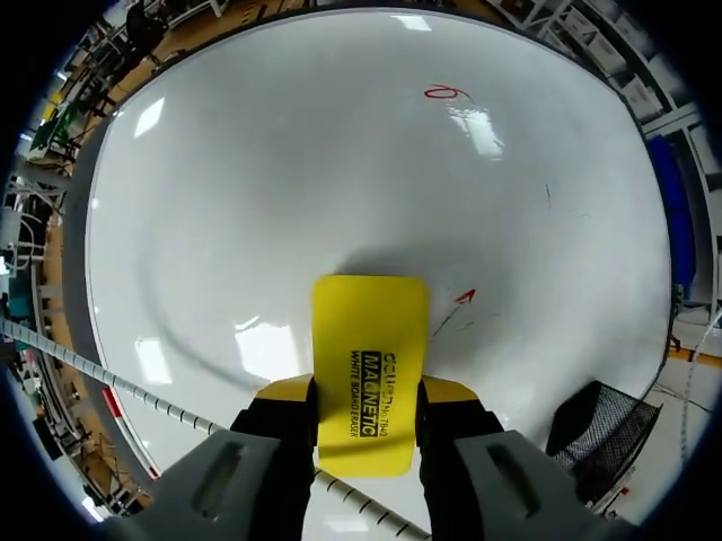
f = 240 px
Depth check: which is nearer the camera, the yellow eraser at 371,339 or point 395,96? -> Comparing the yellow eraser at 371,339 and point 395,96, the smaller distance from the camera belongs to the yellow eraser at 371,339.
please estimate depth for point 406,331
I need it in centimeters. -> Point 406,331 sits 9 cm from the camera.
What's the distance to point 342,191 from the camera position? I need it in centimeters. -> The distance from the camera to point 342,191 is 13 cm.
